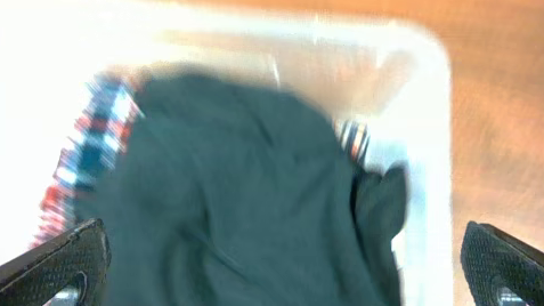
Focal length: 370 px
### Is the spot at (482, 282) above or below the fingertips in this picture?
below

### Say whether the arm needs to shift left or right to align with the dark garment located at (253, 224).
left

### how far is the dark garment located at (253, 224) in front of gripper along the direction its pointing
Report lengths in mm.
110 millimeters

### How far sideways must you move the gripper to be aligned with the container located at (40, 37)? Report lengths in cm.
18.0 centimeters to the left

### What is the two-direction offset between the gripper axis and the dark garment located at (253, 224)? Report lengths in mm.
26 millimeters to the left and 97 millimeters down

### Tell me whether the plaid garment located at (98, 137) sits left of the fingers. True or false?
true

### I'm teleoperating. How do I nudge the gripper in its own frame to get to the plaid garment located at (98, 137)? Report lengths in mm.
144 millimeters to the left, 63 millimeters down and 162 millimeters forward

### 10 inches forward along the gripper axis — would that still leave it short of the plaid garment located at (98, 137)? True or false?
false

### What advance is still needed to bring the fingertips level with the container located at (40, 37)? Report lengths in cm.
18.1 centimeters

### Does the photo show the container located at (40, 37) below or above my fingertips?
above

